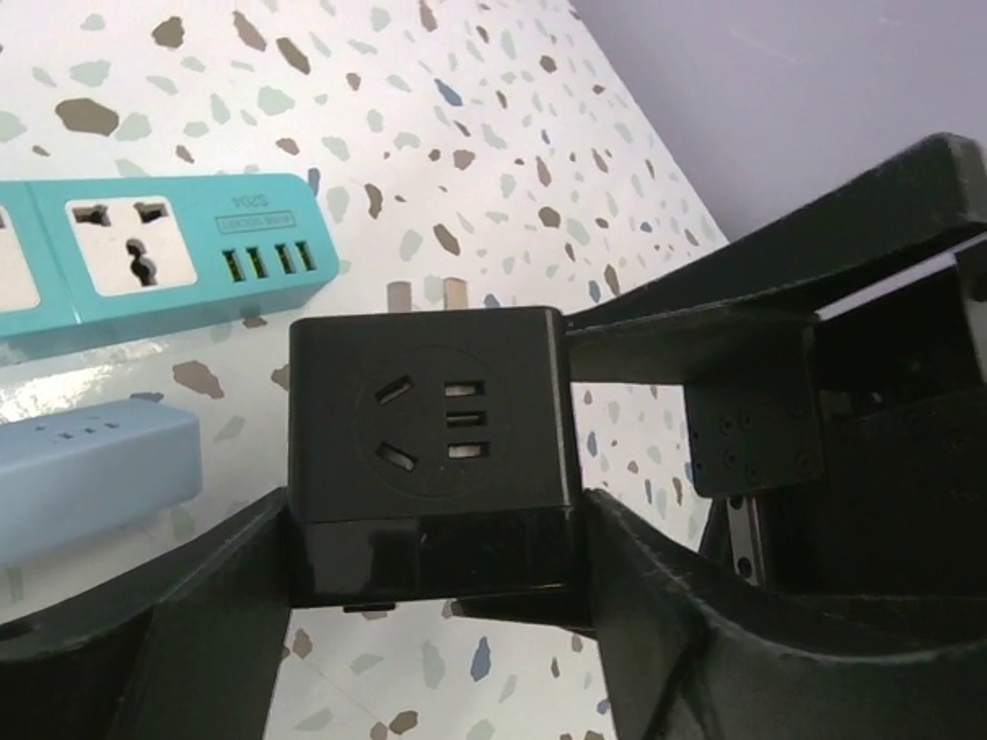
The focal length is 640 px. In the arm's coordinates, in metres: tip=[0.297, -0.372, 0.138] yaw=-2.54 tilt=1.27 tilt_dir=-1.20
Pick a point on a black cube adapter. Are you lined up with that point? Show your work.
Black cube adapter: pixel (435, 475)
Where the gripper would land if it went straight down: (441, 499)
Gap right in the picture ≈ -0.015 m
Gap up in the picture ≈ 0.001 m
Picture right, in the arm's axes = (cos(yaw), sin(yaw)) = (cos(-2.54), sin(-2.54)) = (-0.824, -0.566)
Picture up, in the arm's axes = (-sin(yaw), cos(yaw)) = (0.566, -0.824)
Move = gap right × picture right + gap up × picture up = -0.015 × (-0.824, -0.566) + 0.001 × (0.566, -0.824) = (0.013, 0.008) m
Goal = tip + move = (0.297, -0.372) + (0.013, 0.008) = (0.310, -0.364) m
Length of the move = √(0.013² + 0.008²) = 0.015 m
Lined up (within 0.02 m)? 0.015 < 0.02, so yes
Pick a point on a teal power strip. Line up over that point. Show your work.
Teal power strip: pixel (59, 266)
Where the gripper would land if it went straight down: (441, 499)
Gap right in the picture ≈ -0.081 m
Gap up in the picture ≈ 0.078 m
Picture right, in the arm's axes = (cos(yaw), sin(yaw)) = (cos(-2.54), sin(-2.54)) = (-0.824, -0.566)
Picture up, in the arm's axes = (-sin(yaw), cos(yaw)) = (0.566, -0.824)
Move = gap right × picture right + gap up × picture up = -0.081 × (-0.824, -0.566) + 0.078 × (0.566, -0.824) = (0.111, -0.018) m
Goal = tip + move = (0.297, -0.372) + (0.111, -0.018) = (0.408, -0.390) m
Length of the move = √(0.111² + (-0.018)²) = 0.112 m
Already lined up (within 0.02 m)? 0.112 ≥ 0.02, so no
